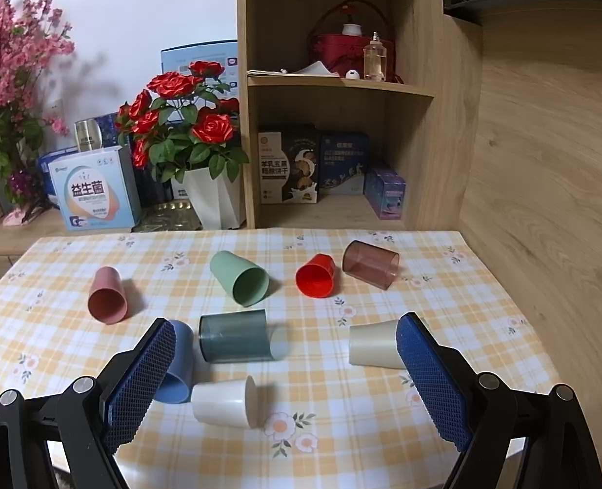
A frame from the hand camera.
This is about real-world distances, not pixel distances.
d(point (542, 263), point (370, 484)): 46.5 cm
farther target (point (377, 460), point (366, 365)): point (366, 365)
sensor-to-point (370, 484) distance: 24.7 cm
